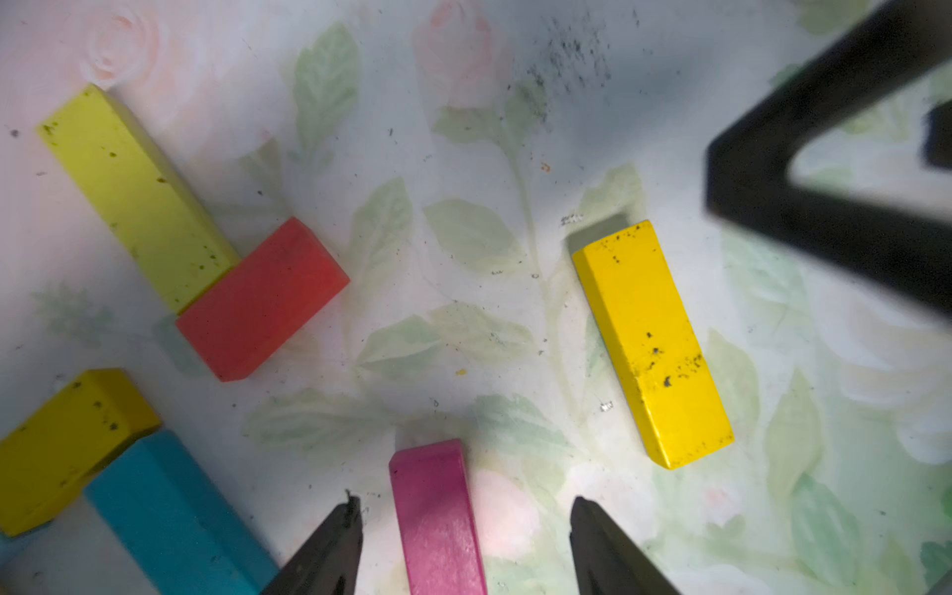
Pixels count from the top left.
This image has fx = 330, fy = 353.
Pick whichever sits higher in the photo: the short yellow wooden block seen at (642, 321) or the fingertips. The short yellow wooden block seen at (642, 321).
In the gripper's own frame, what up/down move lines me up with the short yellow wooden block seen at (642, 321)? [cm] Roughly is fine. 3 cm up.
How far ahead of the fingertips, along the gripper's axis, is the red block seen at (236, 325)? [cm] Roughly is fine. About 5 cm.
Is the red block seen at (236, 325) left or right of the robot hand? Left.
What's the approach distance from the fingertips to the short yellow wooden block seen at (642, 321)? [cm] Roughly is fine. About 5 cm.
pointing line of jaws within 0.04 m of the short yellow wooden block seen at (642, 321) No.
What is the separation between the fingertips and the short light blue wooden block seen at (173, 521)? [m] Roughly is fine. About 0.11 m.
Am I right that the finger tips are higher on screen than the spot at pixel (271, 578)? Yes.
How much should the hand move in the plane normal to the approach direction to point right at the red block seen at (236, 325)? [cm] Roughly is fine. 8 cm left, 3 cm up.
